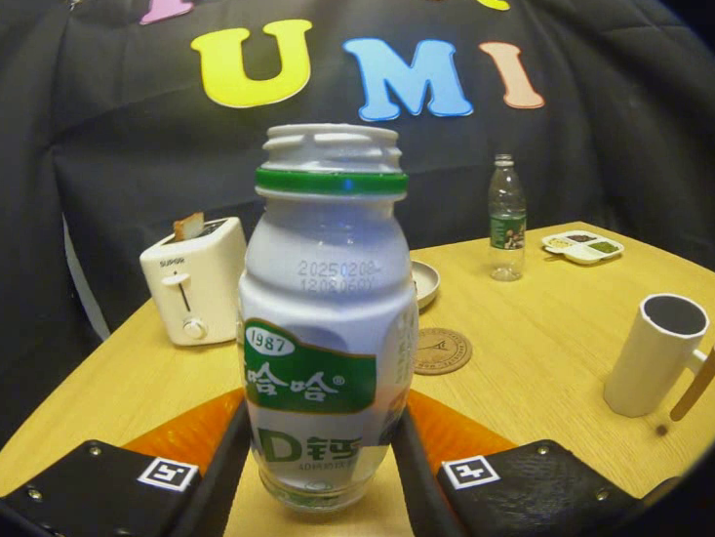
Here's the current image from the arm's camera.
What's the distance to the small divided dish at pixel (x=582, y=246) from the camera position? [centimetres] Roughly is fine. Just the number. 55
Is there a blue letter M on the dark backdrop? Yes, there is.
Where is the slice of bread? The slice of bread is sticking out of the top of the white toaster.
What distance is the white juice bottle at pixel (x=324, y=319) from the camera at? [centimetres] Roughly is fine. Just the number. 8
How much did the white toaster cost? Can't tell from the photo.
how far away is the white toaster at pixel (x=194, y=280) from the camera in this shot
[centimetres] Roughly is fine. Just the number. 36
